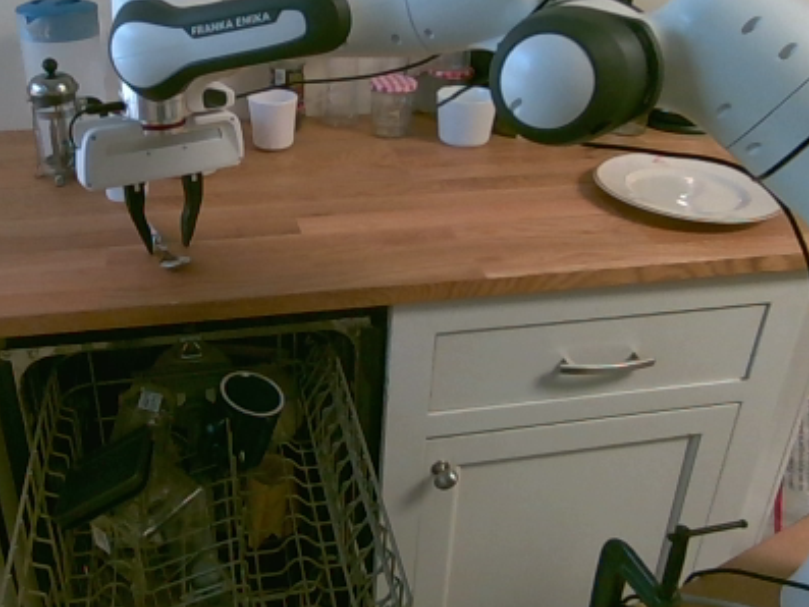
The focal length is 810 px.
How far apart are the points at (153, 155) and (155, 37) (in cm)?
22.1
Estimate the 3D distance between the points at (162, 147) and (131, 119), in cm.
5.3
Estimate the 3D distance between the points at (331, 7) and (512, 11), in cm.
14.9
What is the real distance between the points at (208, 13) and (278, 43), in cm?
7.3
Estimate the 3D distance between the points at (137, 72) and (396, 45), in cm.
24.7
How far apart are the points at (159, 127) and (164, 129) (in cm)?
0.5
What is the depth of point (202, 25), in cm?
73.3
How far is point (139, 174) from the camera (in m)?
0.95
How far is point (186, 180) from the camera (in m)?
0.99
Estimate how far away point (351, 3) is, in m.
0.69
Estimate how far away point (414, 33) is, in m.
0.68
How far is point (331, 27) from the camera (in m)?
0.69
